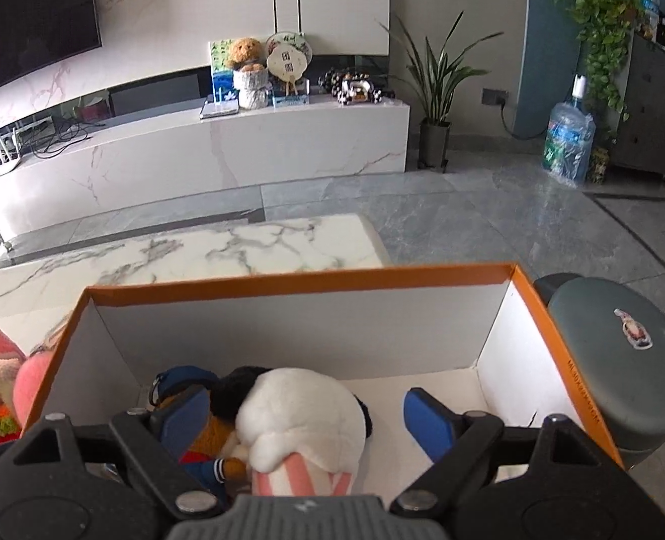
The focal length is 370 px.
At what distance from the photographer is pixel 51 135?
50.31 inches

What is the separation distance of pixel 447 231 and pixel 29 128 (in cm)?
181.1

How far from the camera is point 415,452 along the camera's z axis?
23.8 centimetres

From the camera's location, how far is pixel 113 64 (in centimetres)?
121.5

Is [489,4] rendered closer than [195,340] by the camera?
No

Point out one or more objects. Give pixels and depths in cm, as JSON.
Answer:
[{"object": "white plush", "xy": [299, 417], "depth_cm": 17.7}, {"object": "orange box", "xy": [294, 280], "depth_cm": 21.9}]

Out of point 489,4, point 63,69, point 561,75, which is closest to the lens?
point 63,69

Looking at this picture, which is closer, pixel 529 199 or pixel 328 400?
pixel 328 400

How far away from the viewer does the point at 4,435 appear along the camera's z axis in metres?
0.187

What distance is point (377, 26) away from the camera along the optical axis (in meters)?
1.386

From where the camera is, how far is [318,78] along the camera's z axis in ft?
4.905

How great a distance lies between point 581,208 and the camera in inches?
56.89

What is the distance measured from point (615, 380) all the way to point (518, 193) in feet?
4.546

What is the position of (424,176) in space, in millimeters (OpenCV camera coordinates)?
(395, -403, 1558)

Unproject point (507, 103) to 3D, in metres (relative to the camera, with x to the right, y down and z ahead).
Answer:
(0.953, -0.916, 1.752)

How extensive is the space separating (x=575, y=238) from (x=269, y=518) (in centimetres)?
154.3

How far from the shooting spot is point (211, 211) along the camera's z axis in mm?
1326

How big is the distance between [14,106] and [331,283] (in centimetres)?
187.5
